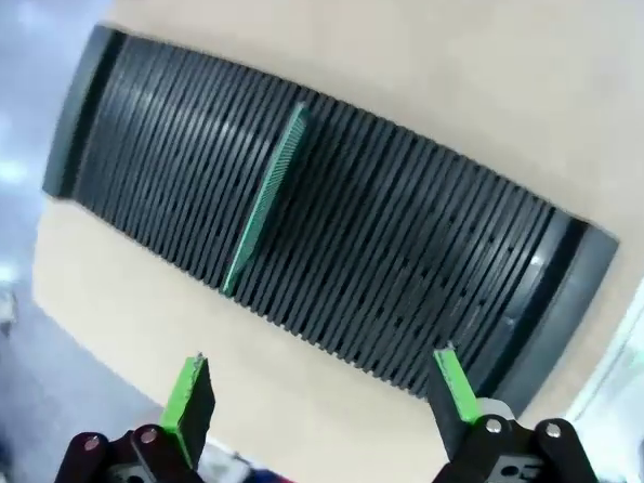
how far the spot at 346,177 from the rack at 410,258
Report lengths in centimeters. Looks like 7.4 centimeters.
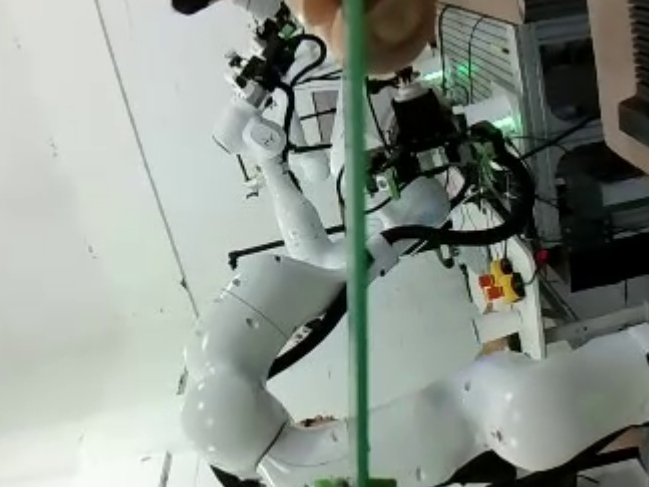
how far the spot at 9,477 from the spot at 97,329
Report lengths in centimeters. Looks like 162.5 centimeters.
